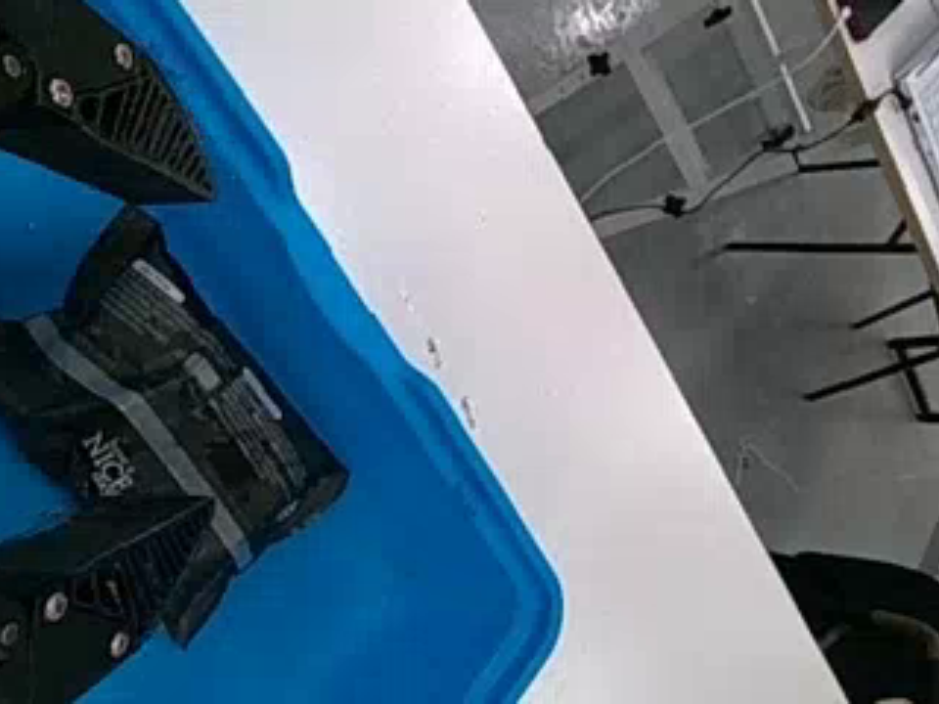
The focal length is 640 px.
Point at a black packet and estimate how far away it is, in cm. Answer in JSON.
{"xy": [139, 403], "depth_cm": 22.1}
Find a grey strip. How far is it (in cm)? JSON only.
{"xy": [66, 356], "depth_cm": 21.5}
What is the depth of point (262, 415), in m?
0.241
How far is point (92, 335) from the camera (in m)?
0.216
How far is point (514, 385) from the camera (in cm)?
34.2
